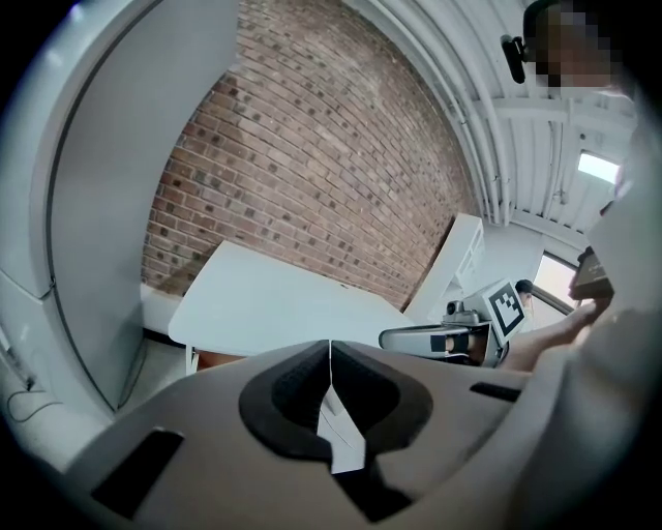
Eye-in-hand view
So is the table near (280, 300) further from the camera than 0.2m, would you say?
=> yes
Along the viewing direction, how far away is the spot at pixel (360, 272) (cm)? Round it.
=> About 115cm.
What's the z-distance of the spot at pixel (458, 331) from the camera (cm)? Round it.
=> Roughly 14cm.
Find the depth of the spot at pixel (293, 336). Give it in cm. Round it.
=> Approximately 35cm.
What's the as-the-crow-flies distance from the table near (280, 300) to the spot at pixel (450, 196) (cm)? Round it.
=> 188cm or so.
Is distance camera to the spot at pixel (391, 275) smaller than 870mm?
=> no
